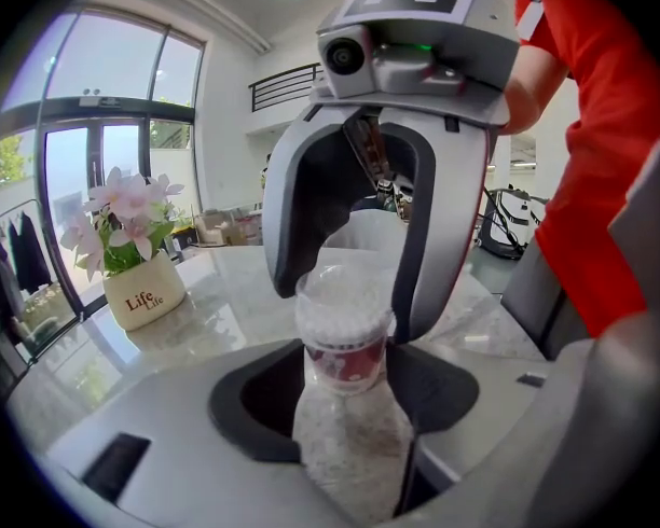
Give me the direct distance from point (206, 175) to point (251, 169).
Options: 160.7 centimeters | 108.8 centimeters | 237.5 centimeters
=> 108.8 centimeters
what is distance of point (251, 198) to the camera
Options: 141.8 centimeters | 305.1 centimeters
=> 305.1 centimeters
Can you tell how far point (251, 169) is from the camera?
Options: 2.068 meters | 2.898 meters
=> 2.898 meters
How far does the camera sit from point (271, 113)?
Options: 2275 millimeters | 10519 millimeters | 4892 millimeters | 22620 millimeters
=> 2275 millimeters
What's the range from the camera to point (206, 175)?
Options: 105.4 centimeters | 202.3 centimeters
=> 202.3 centimeters
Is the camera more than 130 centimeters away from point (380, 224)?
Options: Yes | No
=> No
